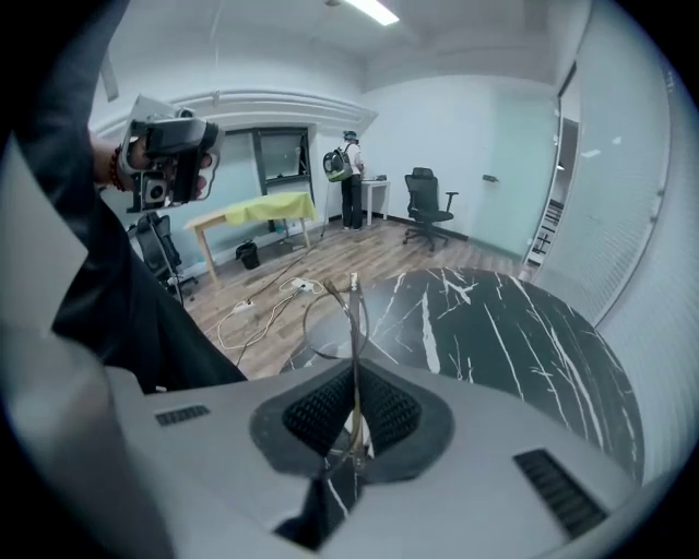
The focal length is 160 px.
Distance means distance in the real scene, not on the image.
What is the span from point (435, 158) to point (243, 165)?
289.7 centimetres

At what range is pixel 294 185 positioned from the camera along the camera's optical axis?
2.636 metres

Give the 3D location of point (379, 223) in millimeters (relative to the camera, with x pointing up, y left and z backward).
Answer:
(1029, -473, -3021)

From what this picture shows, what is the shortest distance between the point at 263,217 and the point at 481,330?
1.902 metres

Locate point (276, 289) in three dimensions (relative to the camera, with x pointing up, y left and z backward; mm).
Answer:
(-121, 751, -1500)

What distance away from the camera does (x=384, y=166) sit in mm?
2647

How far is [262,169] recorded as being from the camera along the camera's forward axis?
2148 millimetres

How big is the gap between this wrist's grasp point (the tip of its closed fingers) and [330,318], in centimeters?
20.9

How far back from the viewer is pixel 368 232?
8.721 feet

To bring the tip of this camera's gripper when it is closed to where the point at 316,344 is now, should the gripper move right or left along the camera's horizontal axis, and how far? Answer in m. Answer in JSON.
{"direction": "left", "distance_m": 0.058}

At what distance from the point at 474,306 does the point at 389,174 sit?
3.075 m

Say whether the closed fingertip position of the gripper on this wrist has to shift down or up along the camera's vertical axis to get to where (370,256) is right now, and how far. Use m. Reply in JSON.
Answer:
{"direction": "up", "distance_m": 0.315}

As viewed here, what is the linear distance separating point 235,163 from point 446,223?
3.374 m

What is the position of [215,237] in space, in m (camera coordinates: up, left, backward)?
(0.600, 2.088, -2.007)

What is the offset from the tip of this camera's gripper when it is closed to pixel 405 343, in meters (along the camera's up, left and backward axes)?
(-0.057, -0.092, -0.149)

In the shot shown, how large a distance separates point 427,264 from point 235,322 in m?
2.001

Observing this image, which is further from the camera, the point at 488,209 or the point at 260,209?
the point at 488,209

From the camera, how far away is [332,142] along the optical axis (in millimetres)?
2389

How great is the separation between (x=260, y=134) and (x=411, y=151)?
93.48 inches

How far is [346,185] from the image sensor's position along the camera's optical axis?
241.9 cm

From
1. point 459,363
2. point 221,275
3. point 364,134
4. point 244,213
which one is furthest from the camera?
point 364,134

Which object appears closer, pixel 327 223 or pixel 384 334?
pixel 384 334

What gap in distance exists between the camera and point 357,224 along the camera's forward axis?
9.034 feet

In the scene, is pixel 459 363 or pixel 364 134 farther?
pixel 364 134

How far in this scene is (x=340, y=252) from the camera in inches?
82.25

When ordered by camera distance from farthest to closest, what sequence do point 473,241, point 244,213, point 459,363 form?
point 473,241
point 244,213
point 459,363

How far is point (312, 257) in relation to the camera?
2.011 metres
